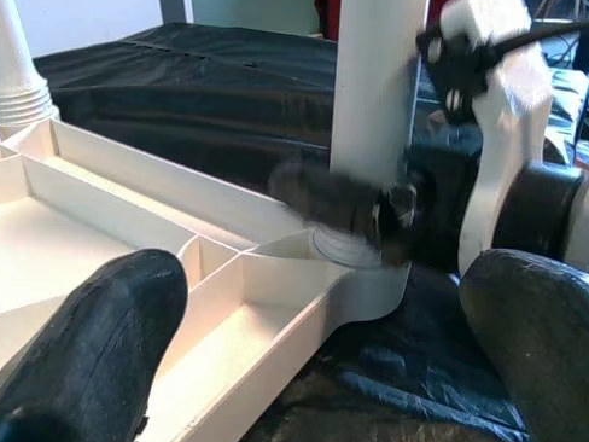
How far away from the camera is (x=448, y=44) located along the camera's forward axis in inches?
7.12

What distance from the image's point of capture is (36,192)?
1.088ft

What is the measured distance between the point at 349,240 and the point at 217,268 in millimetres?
62

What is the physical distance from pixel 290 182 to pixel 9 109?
10.17 inches

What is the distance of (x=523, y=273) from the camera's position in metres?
0.085

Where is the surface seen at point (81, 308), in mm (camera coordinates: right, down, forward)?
(-31, 13, 70)

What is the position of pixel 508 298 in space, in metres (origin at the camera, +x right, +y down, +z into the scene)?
(0.038, 0.014, 0.088)

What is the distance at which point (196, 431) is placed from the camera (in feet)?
0.542

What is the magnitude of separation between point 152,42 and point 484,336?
748 mm

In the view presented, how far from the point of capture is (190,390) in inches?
7.85

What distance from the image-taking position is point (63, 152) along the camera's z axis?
0.369 meters

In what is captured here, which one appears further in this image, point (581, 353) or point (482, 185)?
point (482, 185)

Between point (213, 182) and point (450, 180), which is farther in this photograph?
point (213, 182)

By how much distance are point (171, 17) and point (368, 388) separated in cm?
89.0

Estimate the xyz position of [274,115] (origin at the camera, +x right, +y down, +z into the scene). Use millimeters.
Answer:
(-19, -100, 469)

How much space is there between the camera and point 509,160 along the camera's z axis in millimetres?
178

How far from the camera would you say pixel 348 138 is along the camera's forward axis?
0.696 ft

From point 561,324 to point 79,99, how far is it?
0.518m

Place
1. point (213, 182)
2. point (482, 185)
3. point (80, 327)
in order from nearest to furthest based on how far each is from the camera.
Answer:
point (80, 327), point (482, 185), point (213, 182)

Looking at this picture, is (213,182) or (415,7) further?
(213,182)

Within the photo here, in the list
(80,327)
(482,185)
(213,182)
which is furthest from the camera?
(213,182)

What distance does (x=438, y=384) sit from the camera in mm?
214

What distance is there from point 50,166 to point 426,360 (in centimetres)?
26.0
